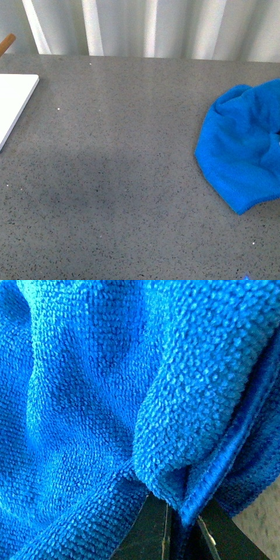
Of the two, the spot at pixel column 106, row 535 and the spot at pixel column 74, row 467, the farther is the spot at pixel column 74, row 467.
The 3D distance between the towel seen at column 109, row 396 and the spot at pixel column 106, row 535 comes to 0.050 meters.
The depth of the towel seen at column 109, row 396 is 0.091 meters.
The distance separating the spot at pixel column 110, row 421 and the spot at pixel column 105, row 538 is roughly 0.042 meters.
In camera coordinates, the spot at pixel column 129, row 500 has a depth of 0.082 meters.
